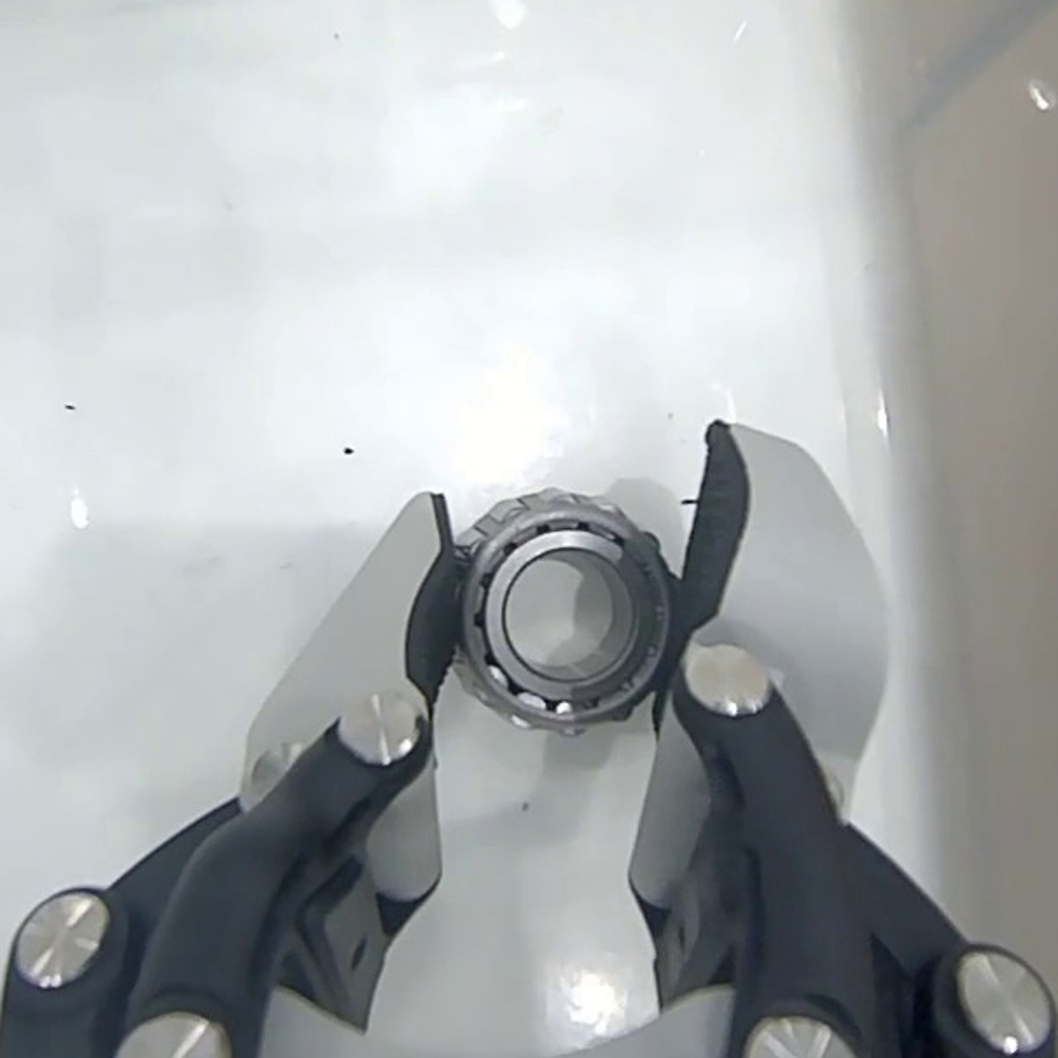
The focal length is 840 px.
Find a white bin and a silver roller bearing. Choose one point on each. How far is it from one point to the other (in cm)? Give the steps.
White bin: pixel (44, 118), depth ≈ 13.7 cm
Silver roller bearing: pixel (565, 593), depth ≈ 12.9 cm
Offset across the image ≈ 11.7 cm
Depth offset = 13.7 − 12.9 = 0.8 cm
Total distance = √(offset across the image² + depth offset²) = √(11.7² + 0.8²) = 11.7 cm
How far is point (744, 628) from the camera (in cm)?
9.4
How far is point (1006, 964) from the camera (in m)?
0.069
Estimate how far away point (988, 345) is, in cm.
12.4
